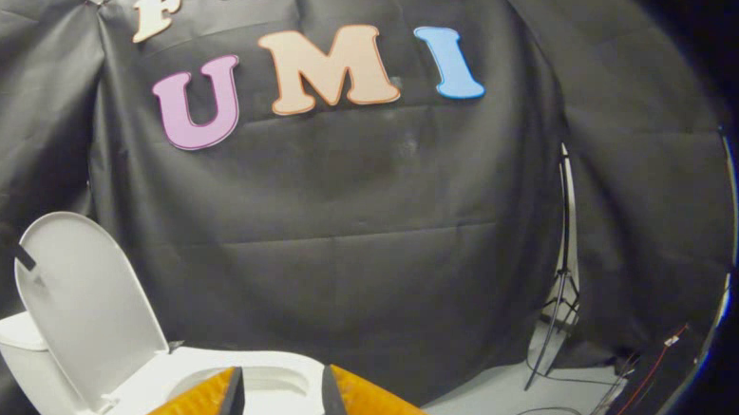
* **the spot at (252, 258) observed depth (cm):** 74.9
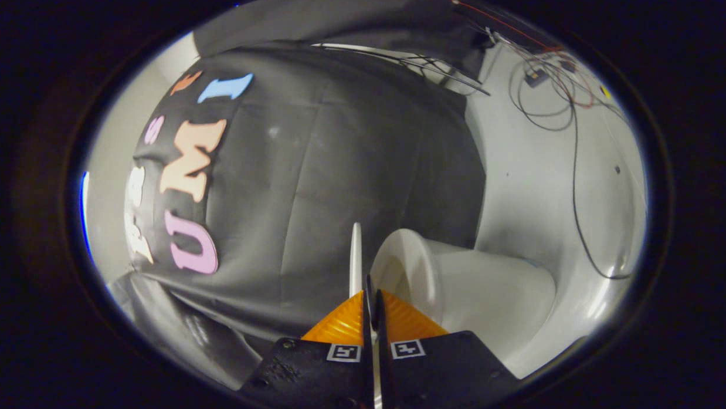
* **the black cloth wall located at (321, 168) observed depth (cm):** 52.7
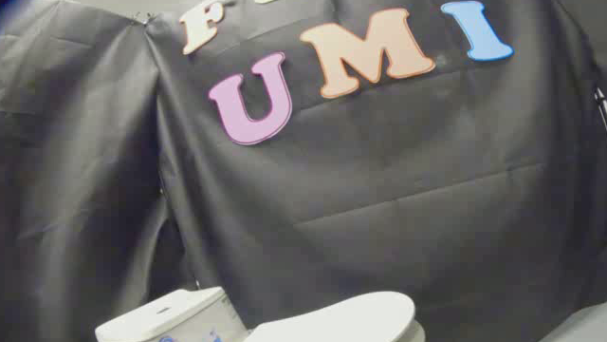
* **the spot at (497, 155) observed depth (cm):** 70.4
